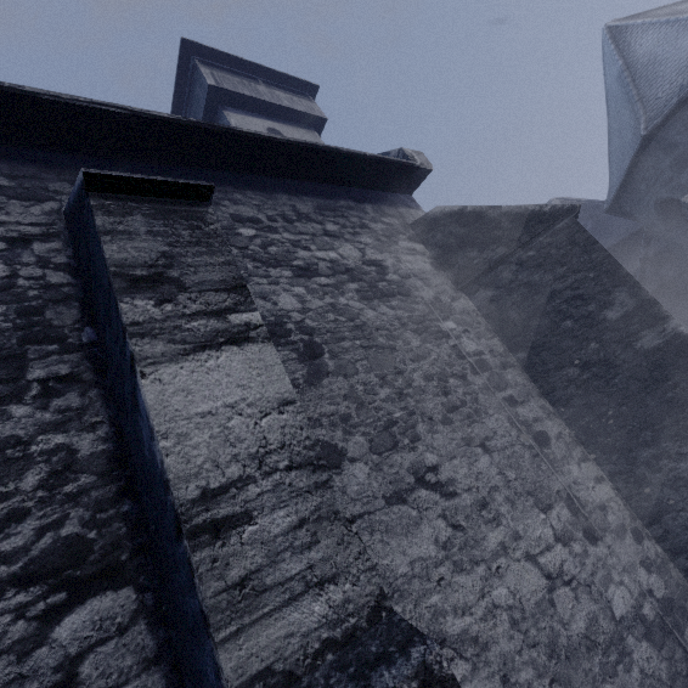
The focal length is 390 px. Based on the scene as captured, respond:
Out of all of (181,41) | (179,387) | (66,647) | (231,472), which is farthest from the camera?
(181,41)

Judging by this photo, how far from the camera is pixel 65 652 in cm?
169

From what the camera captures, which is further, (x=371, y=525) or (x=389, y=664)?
(x=371, y=525)

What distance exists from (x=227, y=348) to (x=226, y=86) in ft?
37.6

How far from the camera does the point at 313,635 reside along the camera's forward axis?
4.06 ft

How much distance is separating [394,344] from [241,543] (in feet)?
9.75

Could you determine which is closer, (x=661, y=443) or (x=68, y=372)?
(x=68, y=372)

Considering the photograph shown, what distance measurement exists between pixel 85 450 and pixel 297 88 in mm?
13870

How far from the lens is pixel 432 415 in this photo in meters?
3.68

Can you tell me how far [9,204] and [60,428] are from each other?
80.1 inches

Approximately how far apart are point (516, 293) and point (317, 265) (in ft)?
8.58

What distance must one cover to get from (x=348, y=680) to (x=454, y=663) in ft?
5.74

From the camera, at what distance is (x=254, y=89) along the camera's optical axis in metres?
11.4

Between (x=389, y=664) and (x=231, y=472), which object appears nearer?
(x=389, y=664)

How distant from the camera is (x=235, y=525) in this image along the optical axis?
1.34m

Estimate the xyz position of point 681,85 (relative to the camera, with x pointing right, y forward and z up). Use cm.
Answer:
(800, 973, 612)

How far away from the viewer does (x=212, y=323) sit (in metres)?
1.84

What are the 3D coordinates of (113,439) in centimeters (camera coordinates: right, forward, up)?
(-142, 233, -59)

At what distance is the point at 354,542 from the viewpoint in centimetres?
149

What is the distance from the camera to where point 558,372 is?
184 inches

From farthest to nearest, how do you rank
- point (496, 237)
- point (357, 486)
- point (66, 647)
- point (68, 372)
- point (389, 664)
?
point (496, 237)
point (357, 486)
point (68, 372)
point (66, 647)
point (389, 664)

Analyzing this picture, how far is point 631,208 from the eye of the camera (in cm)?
1196

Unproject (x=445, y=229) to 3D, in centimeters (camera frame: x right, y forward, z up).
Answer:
(143, 561, 161)
